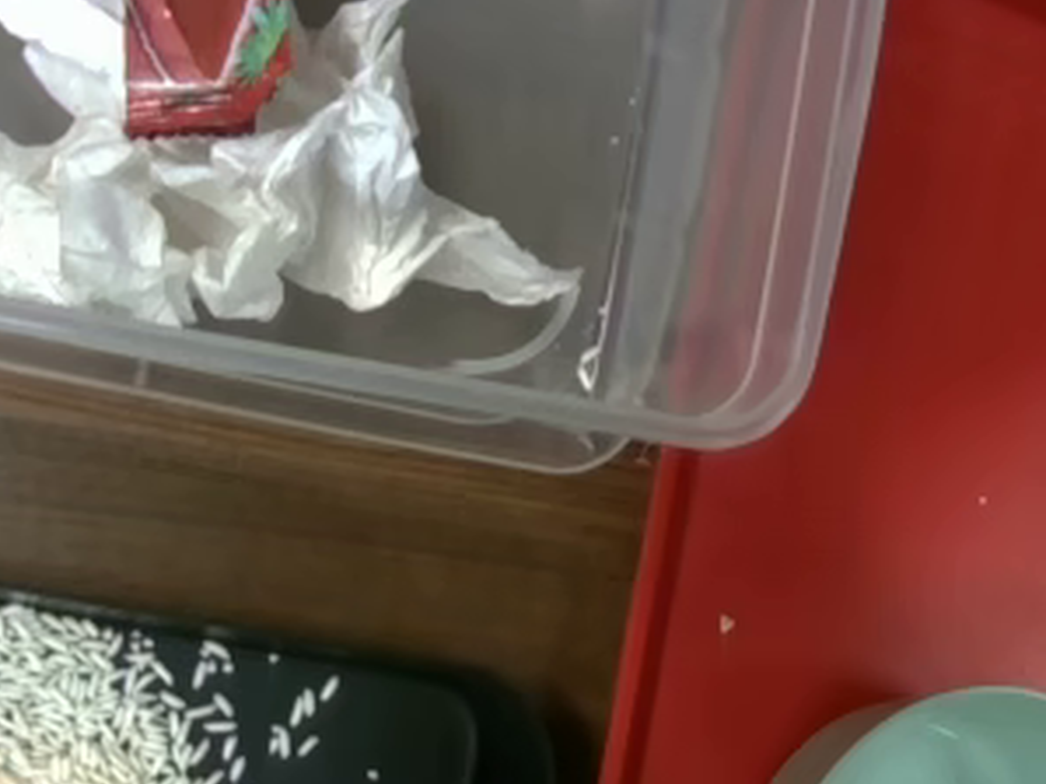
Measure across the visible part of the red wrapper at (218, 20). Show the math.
Real size: about 3.1 cm
Endpoints: (128, 24), (296, 17)
Apparent size = sqrt((296 - 128)^2 + (24 - 17)^2) = 168 px
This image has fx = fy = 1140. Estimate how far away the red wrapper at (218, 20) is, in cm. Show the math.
Distance from the camera = focal length * real size / apparent size = 1140 * 3.1 / 168 = 21.0 cm
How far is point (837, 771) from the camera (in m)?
0.295
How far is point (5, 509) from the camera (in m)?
0.249
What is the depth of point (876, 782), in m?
0.321
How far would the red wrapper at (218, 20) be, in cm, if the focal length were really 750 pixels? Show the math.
Distance from the camera = focal length * real size / apparent size = 750 * 3.1 / 168 = 13.8 cm
